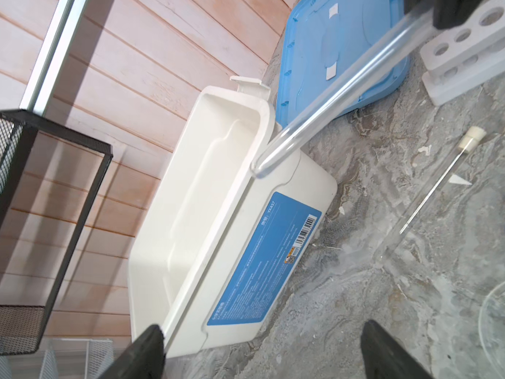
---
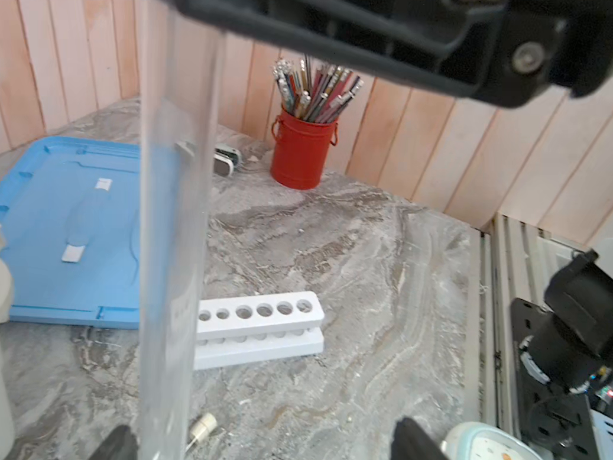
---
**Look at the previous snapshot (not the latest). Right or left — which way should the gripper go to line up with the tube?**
right

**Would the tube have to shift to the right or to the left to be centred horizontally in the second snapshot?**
right

